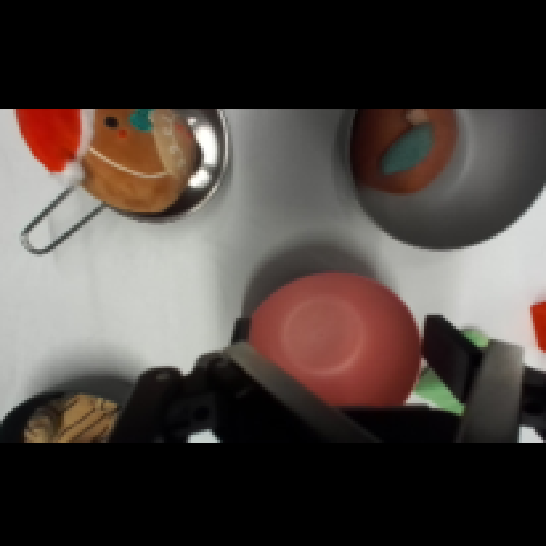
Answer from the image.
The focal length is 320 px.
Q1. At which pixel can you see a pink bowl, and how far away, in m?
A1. (335, 337), 0.356 m

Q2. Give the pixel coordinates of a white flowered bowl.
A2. No white flowered bowl in view.

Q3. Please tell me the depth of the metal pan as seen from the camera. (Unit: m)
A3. Roughly 0.311 m.

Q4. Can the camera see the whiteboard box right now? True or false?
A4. False.

